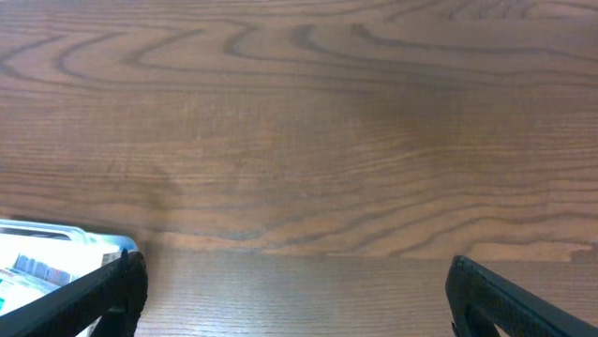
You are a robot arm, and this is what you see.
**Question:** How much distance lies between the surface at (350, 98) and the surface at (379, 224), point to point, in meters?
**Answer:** Approximately 0.15 m.

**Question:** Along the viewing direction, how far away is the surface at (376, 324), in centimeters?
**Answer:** It's 31 cm away.

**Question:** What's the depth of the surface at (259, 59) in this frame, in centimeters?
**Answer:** Depth: 39 cm.

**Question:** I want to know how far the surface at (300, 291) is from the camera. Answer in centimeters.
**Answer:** The camera is 32 cm from the surface at (300, 291).

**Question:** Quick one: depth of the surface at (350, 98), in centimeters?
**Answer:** 37 cm, roughly.

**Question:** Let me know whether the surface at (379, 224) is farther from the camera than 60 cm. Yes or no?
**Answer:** No

